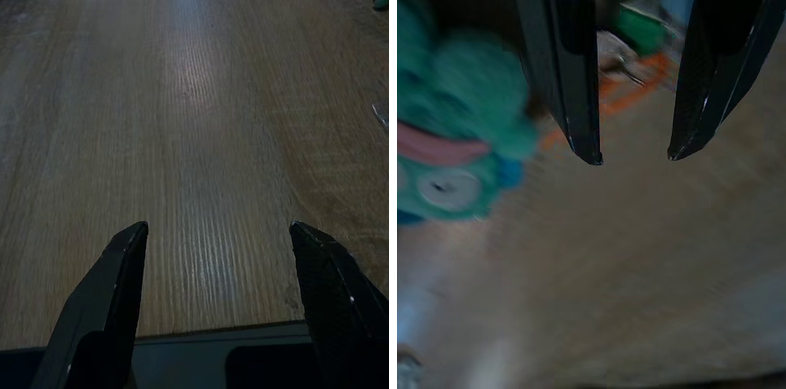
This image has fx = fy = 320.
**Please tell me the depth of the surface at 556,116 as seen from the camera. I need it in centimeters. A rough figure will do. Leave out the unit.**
8

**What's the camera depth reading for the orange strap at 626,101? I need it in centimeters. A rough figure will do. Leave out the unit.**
15

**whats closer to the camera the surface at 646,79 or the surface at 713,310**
surface at 646,79

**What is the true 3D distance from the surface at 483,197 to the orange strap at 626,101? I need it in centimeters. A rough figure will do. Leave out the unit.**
8

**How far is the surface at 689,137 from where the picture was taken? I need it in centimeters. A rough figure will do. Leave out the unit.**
9

